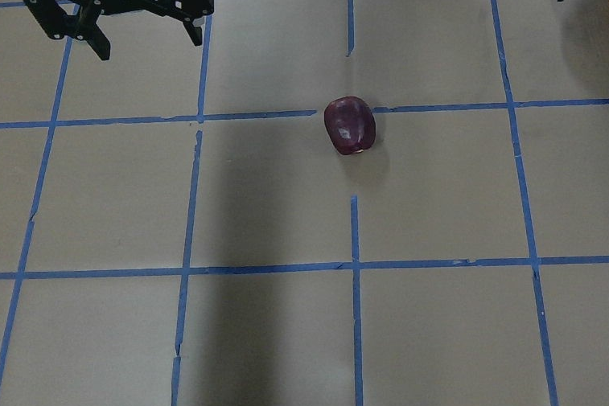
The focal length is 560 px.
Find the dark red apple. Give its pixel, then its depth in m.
(349, 121), 0.802 m
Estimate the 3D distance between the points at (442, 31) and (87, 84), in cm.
59.8
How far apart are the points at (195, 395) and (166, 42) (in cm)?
55.0
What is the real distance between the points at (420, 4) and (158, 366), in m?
0.678
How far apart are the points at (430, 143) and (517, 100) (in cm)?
15.5
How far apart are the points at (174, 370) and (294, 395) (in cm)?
16.4
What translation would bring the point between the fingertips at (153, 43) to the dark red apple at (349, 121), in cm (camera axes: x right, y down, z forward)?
19.7, 7.7, 25.0
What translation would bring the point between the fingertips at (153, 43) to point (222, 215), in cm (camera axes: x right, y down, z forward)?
1.0, 21.5, 27.5
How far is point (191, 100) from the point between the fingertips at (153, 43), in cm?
36.3
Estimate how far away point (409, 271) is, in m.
0.776
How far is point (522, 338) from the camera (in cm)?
73.7
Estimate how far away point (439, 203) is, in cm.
81.7
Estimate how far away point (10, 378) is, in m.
0.748
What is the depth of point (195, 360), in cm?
74.3
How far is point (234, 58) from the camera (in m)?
0.940
